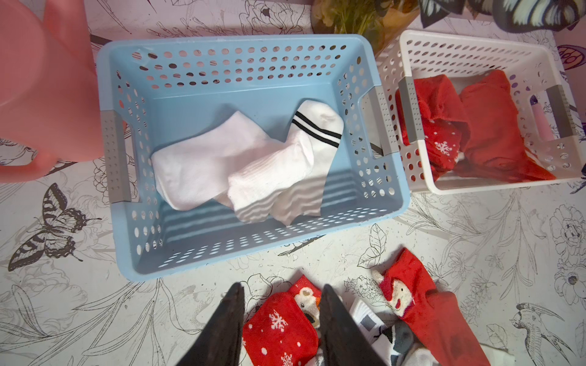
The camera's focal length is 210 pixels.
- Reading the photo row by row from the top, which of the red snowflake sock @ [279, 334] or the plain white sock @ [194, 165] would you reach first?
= the plain white sock
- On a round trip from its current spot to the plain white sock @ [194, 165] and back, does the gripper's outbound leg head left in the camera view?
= yes
